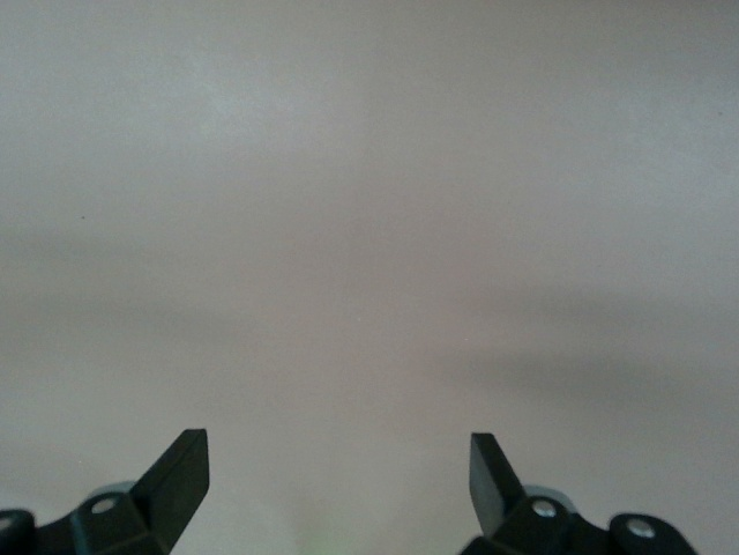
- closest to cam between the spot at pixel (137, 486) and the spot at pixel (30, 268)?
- The spot at pixel (137, 486)
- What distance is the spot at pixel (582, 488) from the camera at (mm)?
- 580 millimeters
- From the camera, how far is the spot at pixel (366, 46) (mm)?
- 487 millimeters
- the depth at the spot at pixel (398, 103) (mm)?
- 497 millimeters
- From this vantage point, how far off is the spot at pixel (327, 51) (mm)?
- 492 millimeters
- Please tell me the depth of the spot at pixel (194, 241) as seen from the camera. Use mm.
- 556 millimeters
